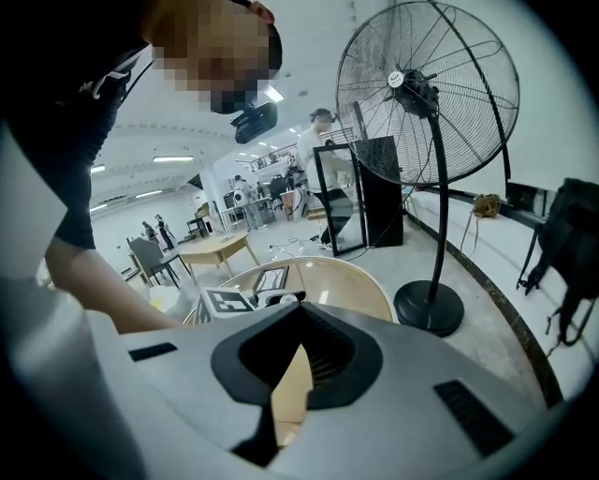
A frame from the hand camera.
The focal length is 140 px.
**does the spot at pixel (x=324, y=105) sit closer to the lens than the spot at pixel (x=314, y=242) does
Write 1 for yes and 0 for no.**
0

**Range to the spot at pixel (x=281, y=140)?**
3.97 m

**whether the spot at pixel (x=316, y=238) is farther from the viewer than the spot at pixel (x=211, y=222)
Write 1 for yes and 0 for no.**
0

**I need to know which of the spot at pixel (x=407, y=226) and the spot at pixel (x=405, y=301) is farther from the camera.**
the spot at pixel (x=407, y=226)

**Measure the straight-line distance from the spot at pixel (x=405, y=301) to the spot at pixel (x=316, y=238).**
1.54 m

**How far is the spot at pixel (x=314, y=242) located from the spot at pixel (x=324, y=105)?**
3.82 m

